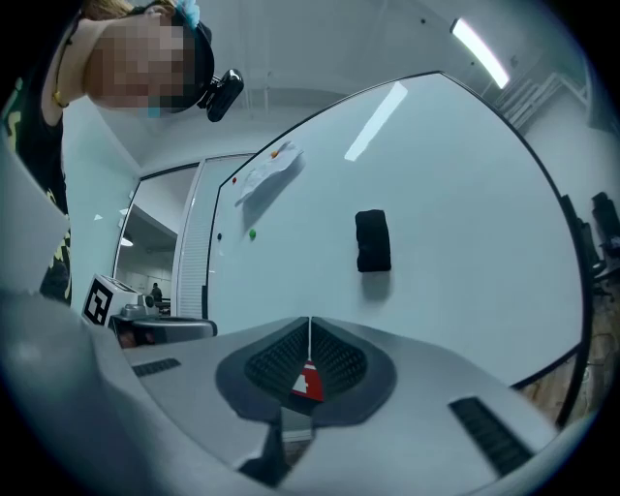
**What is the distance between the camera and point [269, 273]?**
392 mm

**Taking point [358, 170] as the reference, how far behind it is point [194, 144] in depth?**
930 mm

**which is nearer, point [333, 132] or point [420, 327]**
Point [420, 327]

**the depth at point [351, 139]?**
347 mm

